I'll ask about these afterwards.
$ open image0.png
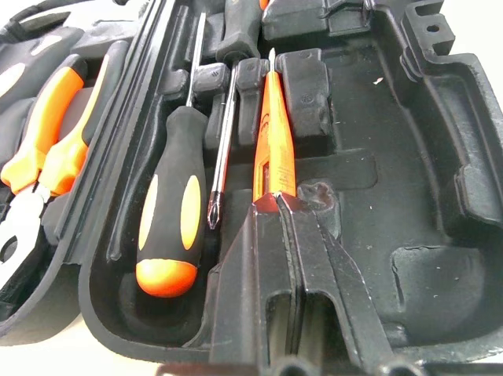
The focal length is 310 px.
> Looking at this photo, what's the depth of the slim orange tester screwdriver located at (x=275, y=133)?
125 mm from the camera.
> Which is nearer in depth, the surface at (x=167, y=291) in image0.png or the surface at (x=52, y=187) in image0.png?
The surface at (x=167, y=291) in image0.png is nearer.
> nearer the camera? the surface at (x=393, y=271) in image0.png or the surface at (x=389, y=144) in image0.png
I'd say the surface at (x=393, y=271) in image0.png.
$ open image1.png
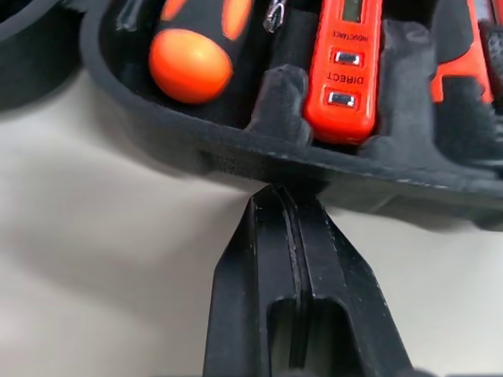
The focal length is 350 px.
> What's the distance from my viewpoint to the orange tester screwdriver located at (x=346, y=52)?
About 101 mm from the camera.
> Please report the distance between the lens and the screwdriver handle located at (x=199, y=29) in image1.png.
Roughly 92 mm.
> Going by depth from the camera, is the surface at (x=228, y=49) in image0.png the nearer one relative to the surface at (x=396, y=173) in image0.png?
no
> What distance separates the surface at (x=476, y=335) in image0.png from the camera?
About 76 mm from the camera.
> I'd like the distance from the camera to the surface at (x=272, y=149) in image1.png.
Roughly 78 mm from the viewpoint.
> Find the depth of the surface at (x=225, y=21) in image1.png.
About 95 mm from the camera.
